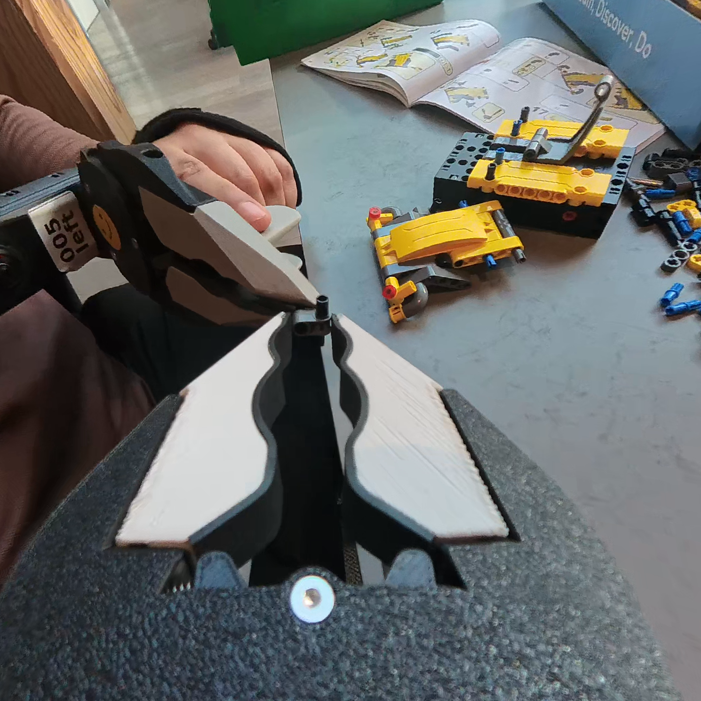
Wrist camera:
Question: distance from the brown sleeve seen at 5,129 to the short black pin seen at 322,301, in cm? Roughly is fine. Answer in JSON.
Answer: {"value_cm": 33}

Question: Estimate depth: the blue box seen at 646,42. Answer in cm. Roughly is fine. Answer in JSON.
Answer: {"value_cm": 30}

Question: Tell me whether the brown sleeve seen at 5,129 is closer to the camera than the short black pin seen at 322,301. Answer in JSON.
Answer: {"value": false}

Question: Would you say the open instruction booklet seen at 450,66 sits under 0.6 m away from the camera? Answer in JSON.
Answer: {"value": true}

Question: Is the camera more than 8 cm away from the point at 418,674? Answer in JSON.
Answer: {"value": false}

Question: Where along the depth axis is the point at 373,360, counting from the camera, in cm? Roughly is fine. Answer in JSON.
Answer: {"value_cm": 11}

